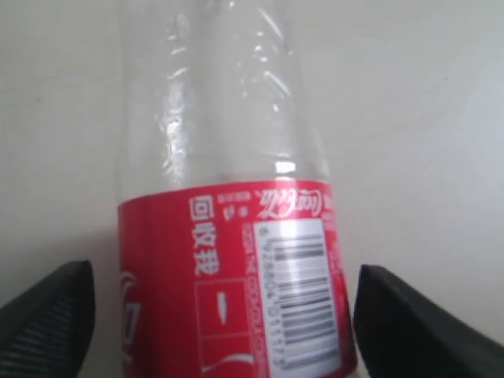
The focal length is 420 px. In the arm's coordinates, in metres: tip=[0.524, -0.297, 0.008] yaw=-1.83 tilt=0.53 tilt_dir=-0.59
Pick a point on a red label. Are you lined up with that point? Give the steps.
Red label: at (229, 287)
Going straight down, the gripper lands at: (232, 294)
Error right in the image ≈ -0.006 m
Error up in the image ≈ 0.005 m
Image right, in the arm's axes = (cos(yaw), sin(yaw)) = (cos(-1.83), sin(-1.83)) = (-0.256, -0.967)
Image up, in the arm's axes = (-sin(yaw), cos(yaw)) = (0.967, -0.256)
Move = error right × image right + error up × image up = -0.006 × (-0.256, -0.967) + 0.005 × (0.967, -0.256) = (0.006, 0.005) m
New position = tip + move = (0.524, -0.297) + (0.006, 0.005) = (0.530, -0.292) m
Length of the move = √(0.006² + 0.005²) = 0.008 m
Lined up (within 0.02 m)? 0.008 < 0.02, so yes
